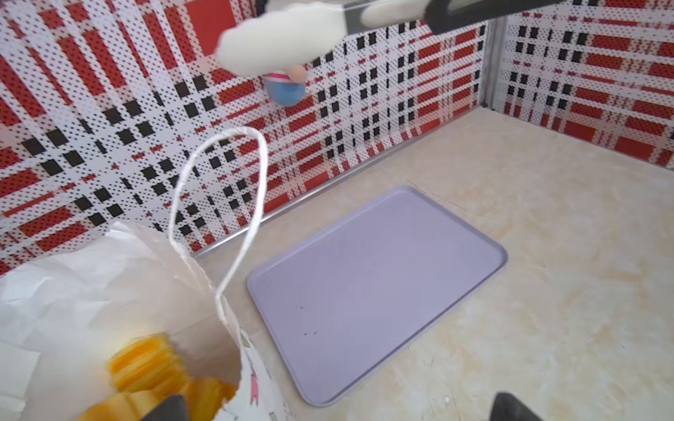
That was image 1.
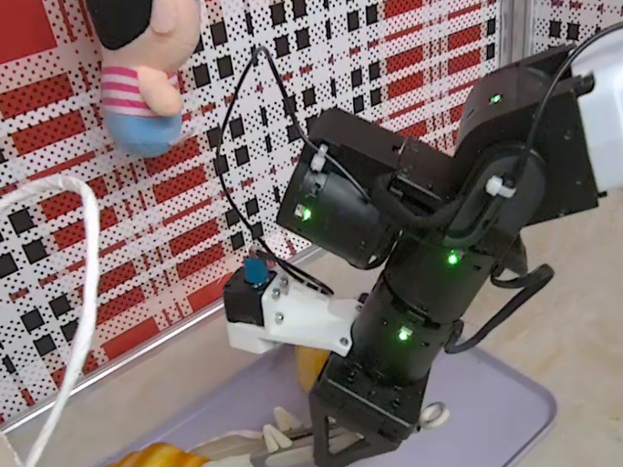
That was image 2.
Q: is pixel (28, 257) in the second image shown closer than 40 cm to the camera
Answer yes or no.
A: No.
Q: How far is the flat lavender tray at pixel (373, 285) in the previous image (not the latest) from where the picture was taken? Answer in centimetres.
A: Approx. 50.0 cm.
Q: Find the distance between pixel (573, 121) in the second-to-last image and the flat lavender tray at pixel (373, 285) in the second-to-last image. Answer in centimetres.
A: Approx. 67.0 cm.
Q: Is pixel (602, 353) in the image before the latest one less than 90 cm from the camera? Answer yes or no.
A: Yes.
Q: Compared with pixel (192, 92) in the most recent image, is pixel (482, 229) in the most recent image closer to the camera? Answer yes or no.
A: Yes.
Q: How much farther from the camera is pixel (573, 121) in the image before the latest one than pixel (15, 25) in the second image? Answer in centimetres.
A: 20.2 cm.
